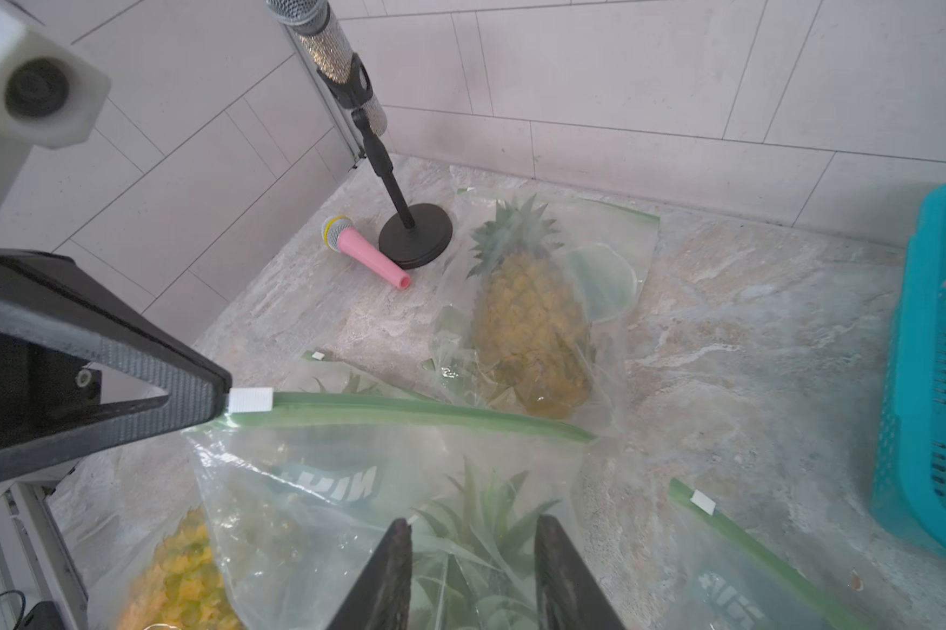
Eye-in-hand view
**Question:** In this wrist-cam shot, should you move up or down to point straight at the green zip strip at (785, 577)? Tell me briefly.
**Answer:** It's down.

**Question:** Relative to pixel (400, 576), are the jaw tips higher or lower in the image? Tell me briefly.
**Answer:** The jaw tips are higher in the image.

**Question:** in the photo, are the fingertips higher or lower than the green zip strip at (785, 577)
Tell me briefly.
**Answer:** The fingertips are higher in the photo.

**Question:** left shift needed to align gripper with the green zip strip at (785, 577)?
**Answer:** Nope

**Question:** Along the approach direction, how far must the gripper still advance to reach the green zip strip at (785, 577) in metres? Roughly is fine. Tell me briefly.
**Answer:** Still 0.10 meters.

